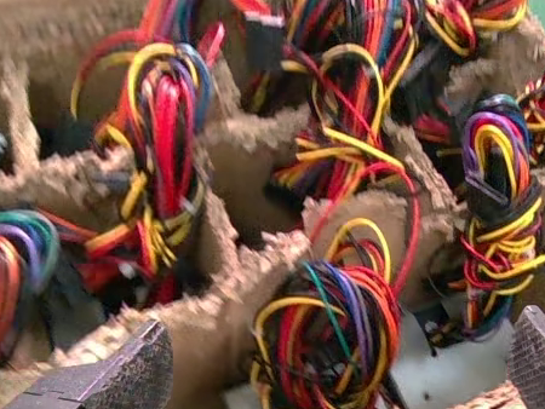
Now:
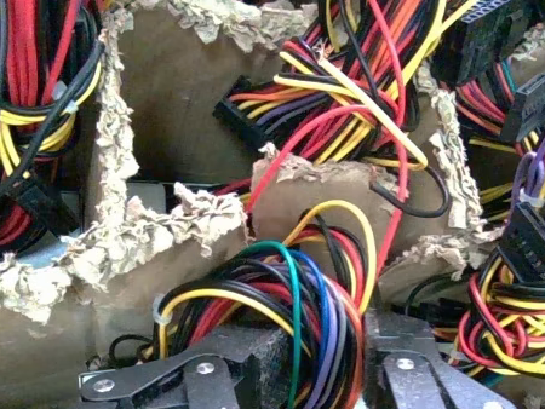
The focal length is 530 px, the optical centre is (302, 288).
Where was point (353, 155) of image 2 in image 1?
[360, 187]
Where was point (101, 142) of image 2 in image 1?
[211, 222]
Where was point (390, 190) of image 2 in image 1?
[396, 200]
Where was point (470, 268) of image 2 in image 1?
[457, 229]
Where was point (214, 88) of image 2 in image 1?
[260, 175]
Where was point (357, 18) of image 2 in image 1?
[335, 105]
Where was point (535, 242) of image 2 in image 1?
[484, 197]
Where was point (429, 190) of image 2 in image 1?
[413, 190]
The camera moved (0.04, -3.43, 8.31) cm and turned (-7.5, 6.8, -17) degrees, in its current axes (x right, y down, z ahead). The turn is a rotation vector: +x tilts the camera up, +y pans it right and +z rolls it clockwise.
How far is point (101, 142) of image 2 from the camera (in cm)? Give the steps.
In image 1: (211, 222)
Lens distortion: small
With the camera's turn undone = (211, 222) rotated by (7.5, -6.8, 17) degrees = (177, 113)
Parallax in x = 177 - 101 = 76 px
Pixels from centre = 177 - 302 = -125 px
Depth = (focal length · move right - pixels from centre · move ahead) / parallax = (530 · 0.04 - (-125) · 8.31) / 76 = (21.2 - (-1038.75)) / 76 = 1059.95 / 76 = 13.9 cm
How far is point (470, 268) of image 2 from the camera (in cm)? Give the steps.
In image 1: (457, 229)
Lens distortion: small
With the camera's turn undone = (457, 229) rotated by (7.5, -6.8, 17) degrees = (414, 200)
Parallax in y = 200 - 268 = -68 px
Pixels from centre = 200 - 288 = -88 px
Depth = (focal length · move down - pixels from centre · move ahead) / parallax = (530 · (-3.43) - (-88) · 8.31) / (-68) = (-1817.9 - (-731.28)) / (-68) = -1086.62 / (-68) = 16.0 cm
